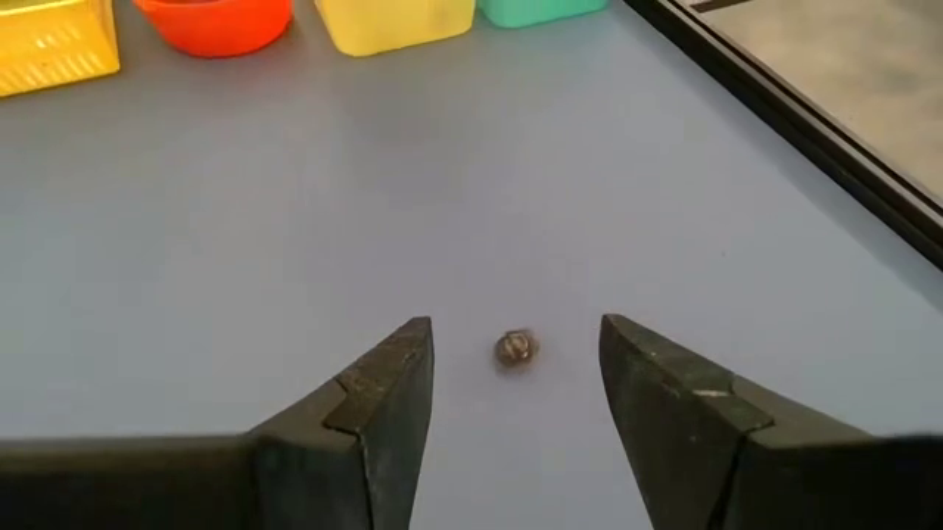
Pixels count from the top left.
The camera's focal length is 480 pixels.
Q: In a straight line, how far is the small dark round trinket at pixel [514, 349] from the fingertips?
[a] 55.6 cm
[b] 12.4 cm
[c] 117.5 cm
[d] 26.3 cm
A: b
